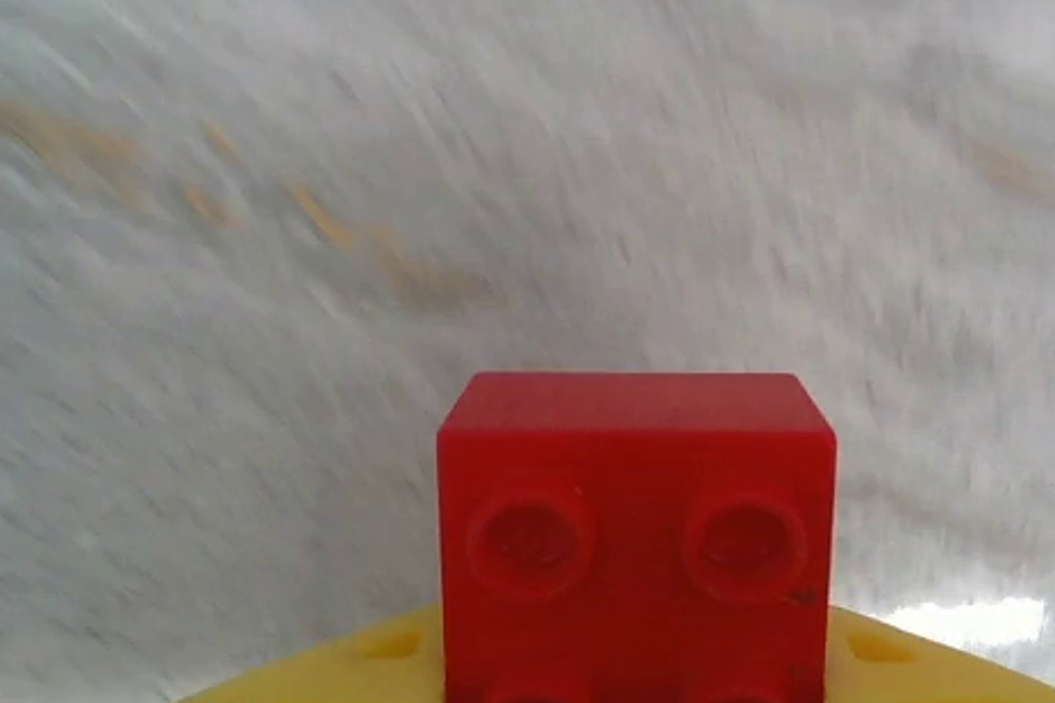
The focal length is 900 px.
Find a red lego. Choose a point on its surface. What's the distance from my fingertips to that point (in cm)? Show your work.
Where the fingertips would meet: pixel (630, 660), depth ≈ 9.3 cm
Red lego: pixel (640, 522), depth ≈ 6.9 cm
Forward = object depth - fingertip depth = 6.9 - 9.3 = -2.4 cm
Right of the fingertips ≈ 0.0 cm
Down from the fingertips ≈ -2.0 cm
Total distance = √(forward² + right² + down²) = √((-2.4)² + 0.0² + (-2.0)²) = 3.1 cm
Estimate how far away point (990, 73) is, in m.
0.141
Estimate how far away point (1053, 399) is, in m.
0.145
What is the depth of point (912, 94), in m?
0.140
